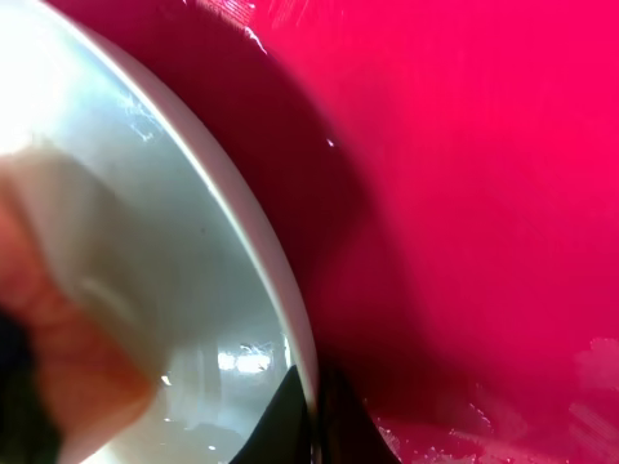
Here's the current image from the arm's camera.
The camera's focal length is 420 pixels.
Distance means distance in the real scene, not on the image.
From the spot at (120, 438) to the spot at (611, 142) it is 14.7 cm.
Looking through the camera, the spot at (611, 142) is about 5.8 cm away.
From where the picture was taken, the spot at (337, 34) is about 7.1 cm away.
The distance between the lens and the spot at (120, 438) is 13.0 cm.
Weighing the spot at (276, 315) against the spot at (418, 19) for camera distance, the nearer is the spot at (418, 19).
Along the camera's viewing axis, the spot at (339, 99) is 7.4 cm out.
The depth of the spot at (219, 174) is 8.8 cm.
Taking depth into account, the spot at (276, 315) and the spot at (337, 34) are 5.7 cm apart.
